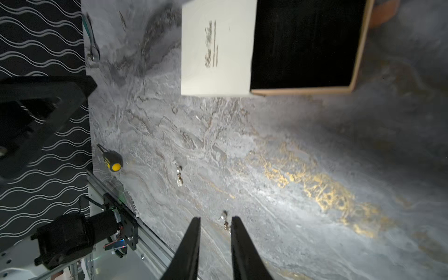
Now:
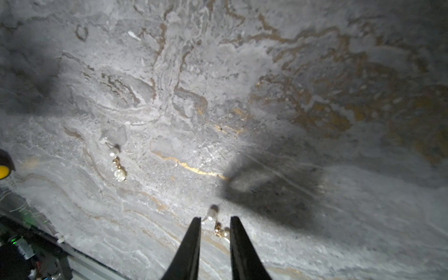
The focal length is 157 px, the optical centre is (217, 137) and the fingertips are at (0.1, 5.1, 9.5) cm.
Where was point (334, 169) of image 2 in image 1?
[282, 203]
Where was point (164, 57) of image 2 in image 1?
[209, 130]
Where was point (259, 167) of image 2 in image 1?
[248, 194]
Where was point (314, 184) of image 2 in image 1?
[274, 209]
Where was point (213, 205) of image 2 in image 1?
[224, 210]
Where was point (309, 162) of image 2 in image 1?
[271, 197]
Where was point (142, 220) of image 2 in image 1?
[186, 212]
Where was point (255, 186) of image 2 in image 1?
[246, 204]
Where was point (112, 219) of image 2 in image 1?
[169, 208]
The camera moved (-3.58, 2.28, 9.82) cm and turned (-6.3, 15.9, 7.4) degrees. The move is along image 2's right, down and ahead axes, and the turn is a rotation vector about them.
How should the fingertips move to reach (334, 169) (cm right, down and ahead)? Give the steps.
Match in image 1: (282, 203)
Lens distortion: small
With the camera's turn undone = (282, 203) rotated by (6.3, -15.9, -7.4) degrees = (240, 174)
Parallax in x = 240 − 334 = -94 px
Pixels from centre = 240 − 217 = 23 px
Depth = (focal length × move right − pixels from centre × move ahead) / parallax = (157 × (-3.58) − 23 × 9.82) / (-94) = (-562.06 − 225.86) / (-94) = -787.92 / (-94) = 8.4 cm
Right of the camera = (x − centre x) × depth / focal length = (334 − 217) × 8.4 / 157 = 6.3 cm
Down from the camera = (y − centre y) × depth / focal length = (169 − 137) × 8.4 / 157 = 1.7 cm
Offset = (right, down, depth) − fingertips = (6.3, 1.7, 8.4) − (0.1, 5.1, 9.5) = (6.2, -3.4, -1.1) cm
Between the fingers? no
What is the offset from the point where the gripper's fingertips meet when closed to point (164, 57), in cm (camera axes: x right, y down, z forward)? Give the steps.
Match in image 1: (209, 130)
Lens distortion: small
With the camera's turn undone = (209, 130) rotated by (6.3, -15.9, -7.4) degrees = (161, 116)
Parallax in y = 116 − 57 = 59 px
Pixels from centre = 116 − 137 = -21 px
Depth = (focal length × move down − pixels from centre × move ahead) / parallax = (157 × 2.28 − (-21) × 9.82) / 59 = (357.96 − (-206.22)) / 59 = 564.18 / 59 = 9.6 cm
Right of the camera ≈ -3.2 cm
Down from the camera ≈ -4.5 cm
Offset = (right, down, depth) − fingertips = (-3.2, -4.5, 9.6) − (0.1, 5.1, 9.5) = (-3.3, -9.6, 0.1) cm
Between the fingers? no
